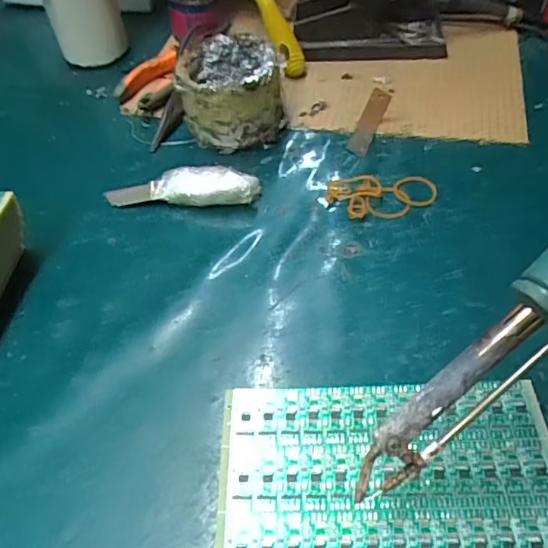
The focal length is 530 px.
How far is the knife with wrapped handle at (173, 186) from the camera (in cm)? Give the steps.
Edges: (104, 194), (261, 186)
Real size ≈ 11.9 cm
Apparent size = √((261 − 104)² + (194 − 186)²) = 157 px
Depth = focal length × real size ÷ apparent size = 530 × 11.9 ÷ 157 = 40.2 cm
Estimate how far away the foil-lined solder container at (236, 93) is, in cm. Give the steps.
Edges: (227, 33), (227, 153)
Real size ≈ 9.8 cm
Apparent size = 153 − 33 = 120 px
Depth = focal length × real size ÷ apparent size = 530 × 9.8 ÷ 120 = 43.3 cm
